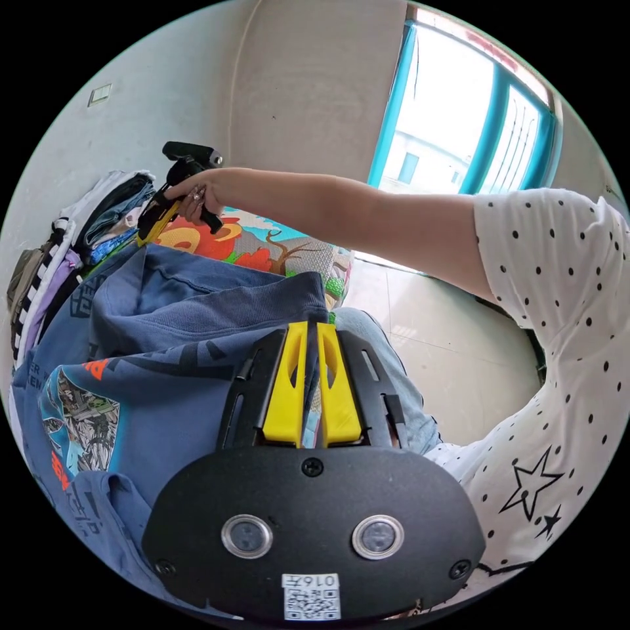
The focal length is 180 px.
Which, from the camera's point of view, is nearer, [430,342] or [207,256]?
[207,256]

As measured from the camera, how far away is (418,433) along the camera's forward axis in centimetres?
29.4

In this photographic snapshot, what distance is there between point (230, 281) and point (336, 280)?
176 millimetres

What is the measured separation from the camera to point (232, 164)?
1.004 m

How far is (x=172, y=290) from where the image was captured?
0.231 m

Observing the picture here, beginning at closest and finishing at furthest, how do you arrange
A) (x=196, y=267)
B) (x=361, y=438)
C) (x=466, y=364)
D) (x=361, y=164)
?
(x=361, y=438), (x=196, y=267), (x=361, y=164), (x=466, y=364)

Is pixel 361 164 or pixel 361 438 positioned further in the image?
pixel 361 164

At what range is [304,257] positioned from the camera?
0.334 metres

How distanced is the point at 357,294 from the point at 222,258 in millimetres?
1201

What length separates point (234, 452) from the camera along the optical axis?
4.7 cm

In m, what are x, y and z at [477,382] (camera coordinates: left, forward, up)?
(-1.259, 1.074, -0.475)

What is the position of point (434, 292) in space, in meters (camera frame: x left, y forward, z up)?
(-1.174, 1.629, 0.298)

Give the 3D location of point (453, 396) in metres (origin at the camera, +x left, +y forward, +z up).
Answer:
(-0.913, 0.979, -0.502)

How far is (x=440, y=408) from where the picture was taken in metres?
0.919

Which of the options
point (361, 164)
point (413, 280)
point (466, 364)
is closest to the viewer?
point (361, 164)

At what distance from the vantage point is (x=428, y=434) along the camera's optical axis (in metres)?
0.309

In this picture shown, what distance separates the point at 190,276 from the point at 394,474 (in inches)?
13.02

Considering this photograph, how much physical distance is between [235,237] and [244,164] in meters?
1.243

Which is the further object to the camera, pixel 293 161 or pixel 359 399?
pixel 293 161

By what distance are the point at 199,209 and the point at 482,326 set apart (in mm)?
2294

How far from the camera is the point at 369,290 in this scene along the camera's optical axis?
1.456m

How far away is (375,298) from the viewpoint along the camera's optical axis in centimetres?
140.8

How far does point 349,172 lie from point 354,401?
4.621 ft
